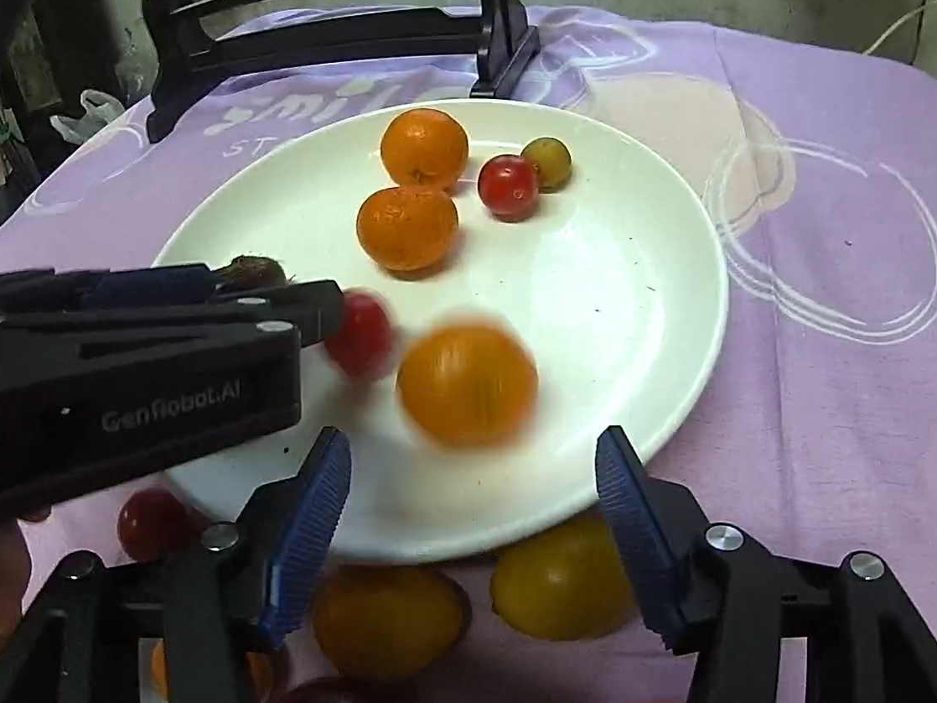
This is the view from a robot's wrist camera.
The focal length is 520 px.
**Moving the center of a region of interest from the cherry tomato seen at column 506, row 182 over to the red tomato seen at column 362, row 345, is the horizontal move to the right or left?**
left

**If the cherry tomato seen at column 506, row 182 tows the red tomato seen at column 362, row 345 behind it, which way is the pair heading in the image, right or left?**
right

